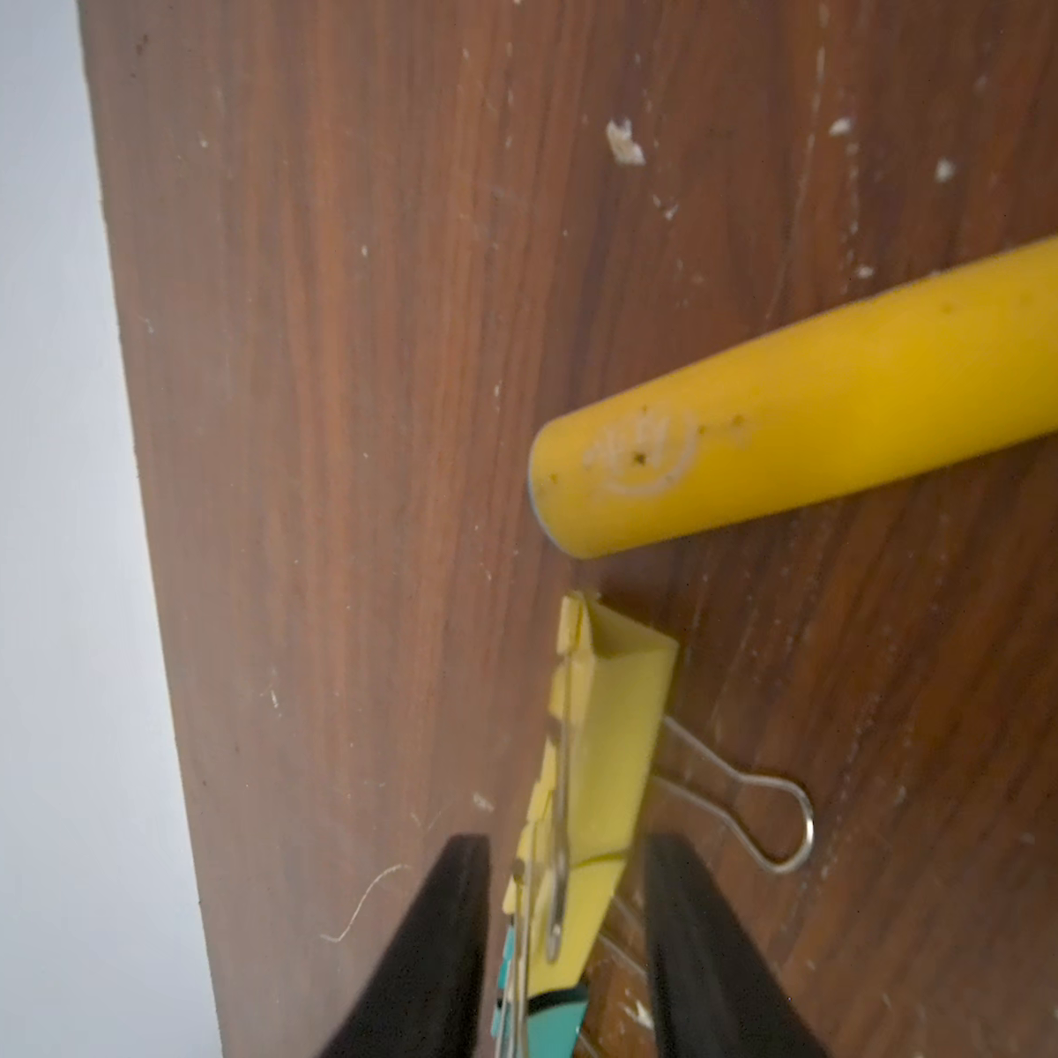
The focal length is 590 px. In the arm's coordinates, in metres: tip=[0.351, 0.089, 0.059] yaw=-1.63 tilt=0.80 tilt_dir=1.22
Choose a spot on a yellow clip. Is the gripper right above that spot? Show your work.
Yellow clip: pixel (580, 901)
Where the gripper would land: (686, 752)
Gap right in the image ≈ -0.018 m
Gap up in the image ≈ -0.040 m
Image right, in the arm's axes = (cos(yaw), sin(yaw)) = (cos(-1.63), sin(-1.63)) = (-0.059, -0.998)
Image up, in the arm's axes = (-sin(yaw), cos(yaw)) = (0.998, -0.059)
Move = gap right × image right + gap up × image up = -0.018 × (-0.059, -0.998) + (-0.040) × (0.998, -0.059) = (-0.039, 0.020) m
New position = tip + move = (0.351, 0.089) + (-0.039, 0.020) = (0.312, 0.109) m
Length of the move = √((-0.039)² + 0.020²) = 0.044 m
Lined up (within 0.02 m)? 0.044 ≥ 0.02, so no
